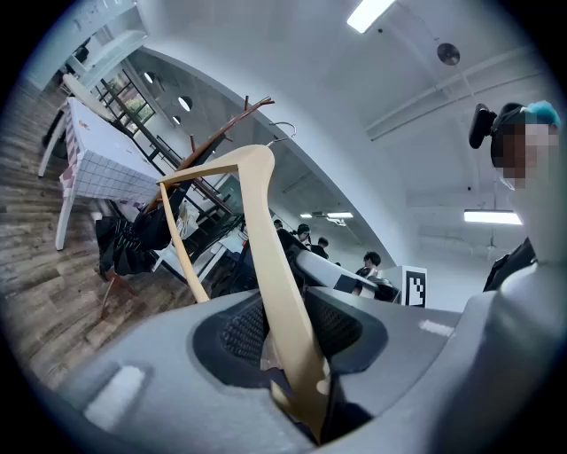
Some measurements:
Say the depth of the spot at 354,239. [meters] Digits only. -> 4.67
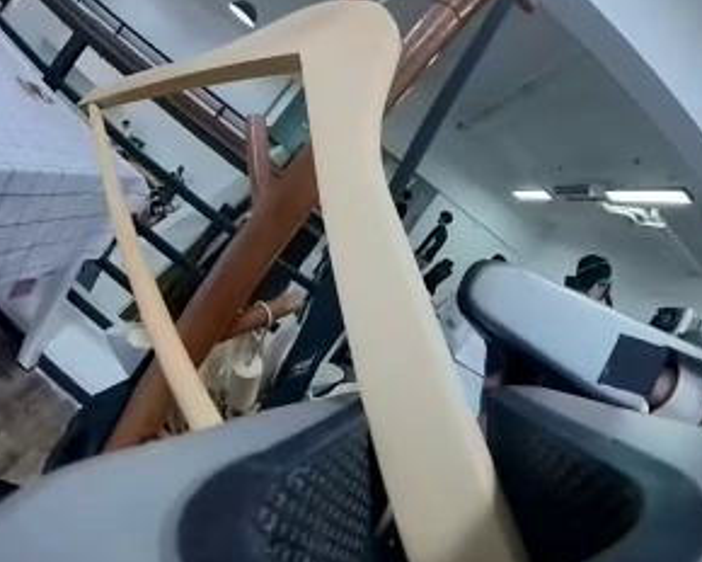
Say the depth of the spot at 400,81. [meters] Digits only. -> 0.22
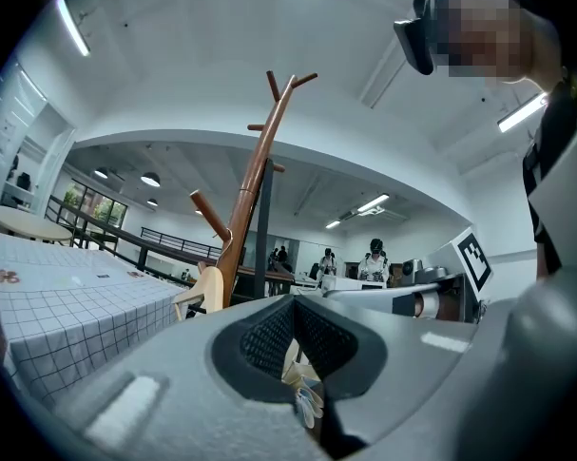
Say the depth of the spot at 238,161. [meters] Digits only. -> 3.76
